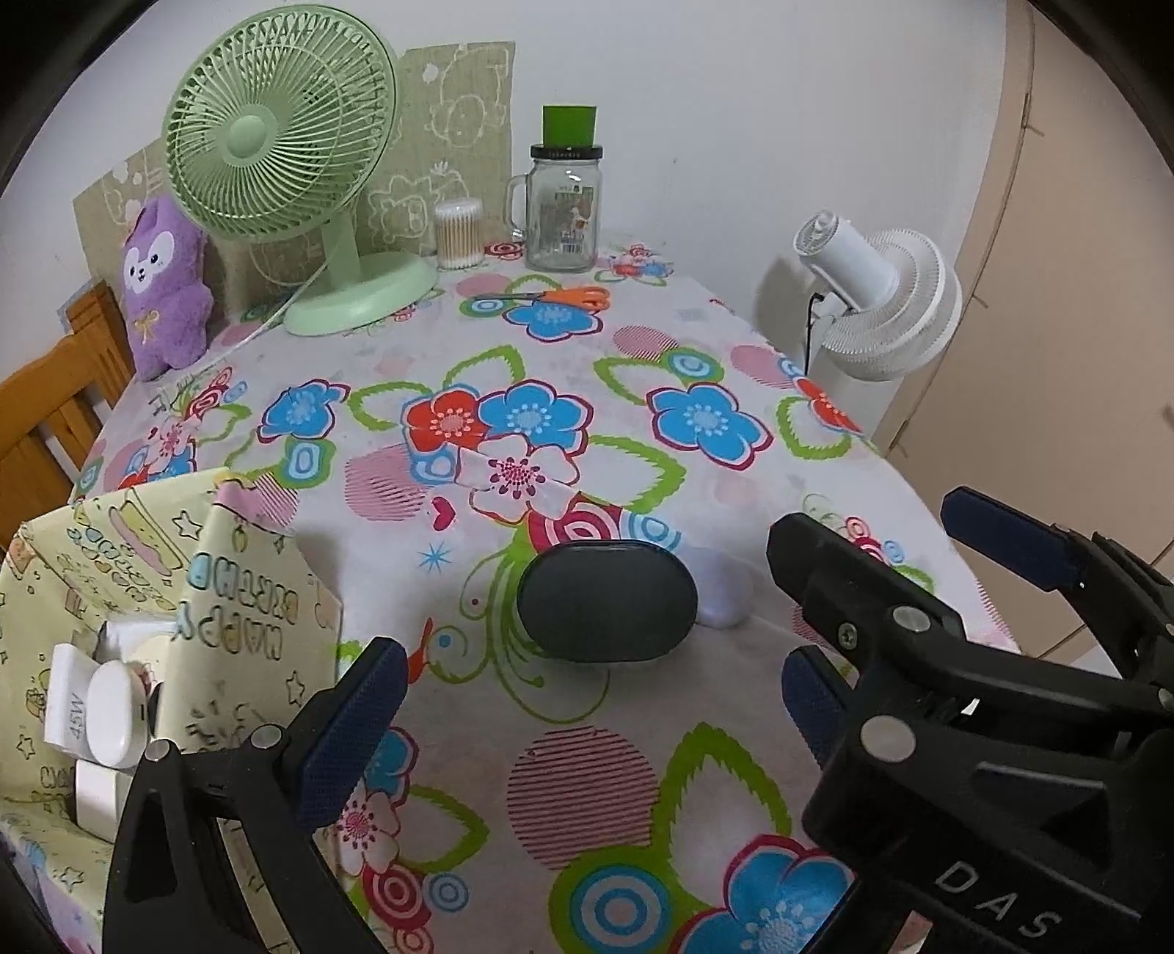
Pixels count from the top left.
<question>Which direction of camera yaw, right or left, would take the white fan farther from the middle of the image?</question>
<answer>left</answer>
<question>Would shoving the white fan leftward bring it closer to the middle of the picture?</question>
<answer>yes</answer>
